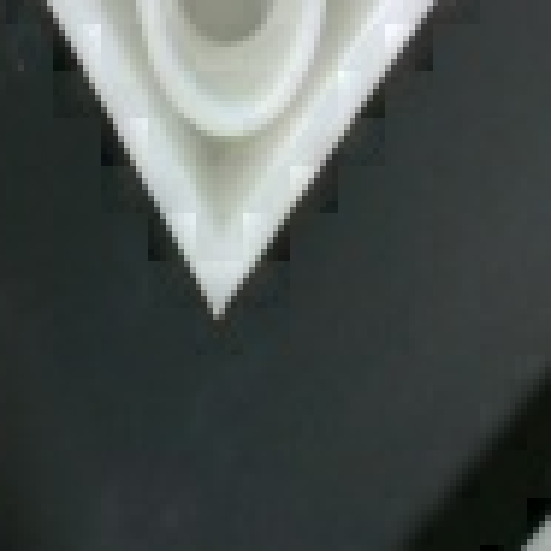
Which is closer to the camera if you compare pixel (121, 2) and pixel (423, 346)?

Pixel (121, 2).

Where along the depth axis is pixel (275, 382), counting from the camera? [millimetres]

202 millimetres.

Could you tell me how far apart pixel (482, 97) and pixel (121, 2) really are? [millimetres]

75 millimetres.

